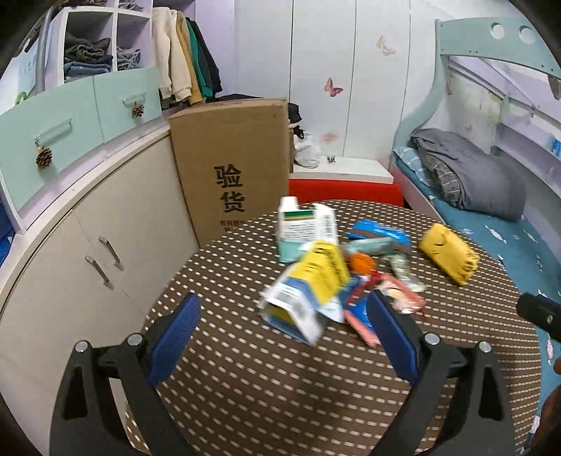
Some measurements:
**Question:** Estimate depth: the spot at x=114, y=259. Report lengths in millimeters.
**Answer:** 465 mm

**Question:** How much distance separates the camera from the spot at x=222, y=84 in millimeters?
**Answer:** 1069 mm

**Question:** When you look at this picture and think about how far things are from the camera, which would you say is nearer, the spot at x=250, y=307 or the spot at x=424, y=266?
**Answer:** the spot at x=250, y=307

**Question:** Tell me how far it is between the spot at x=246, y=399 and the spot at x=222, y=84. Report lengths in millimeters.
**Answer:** 1458 mm

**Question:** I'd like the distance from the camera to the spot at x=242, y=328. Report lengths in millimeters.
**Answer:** 199 mm

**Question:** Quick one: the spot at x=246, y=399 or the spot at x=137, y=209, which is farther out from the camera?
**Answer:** the spot at x=137, y=209

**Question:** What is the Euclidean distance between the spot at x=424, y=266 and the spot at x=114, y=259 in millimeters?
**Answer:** 701 mm

